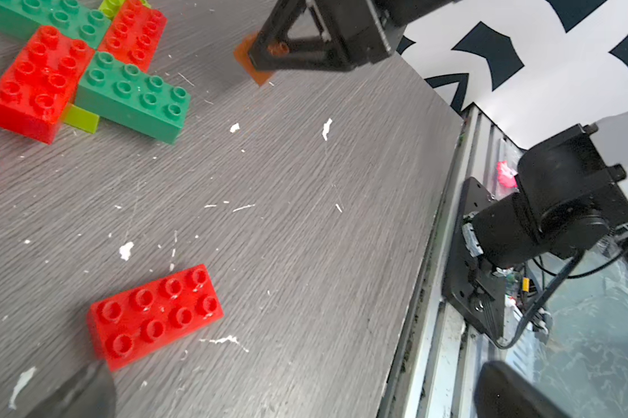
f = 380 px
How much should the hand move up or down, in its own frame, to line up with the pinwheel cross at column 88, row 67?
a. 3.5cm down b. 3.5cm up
b
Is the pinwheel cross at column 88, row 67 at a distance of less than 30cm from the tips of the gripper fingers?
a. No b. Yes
b
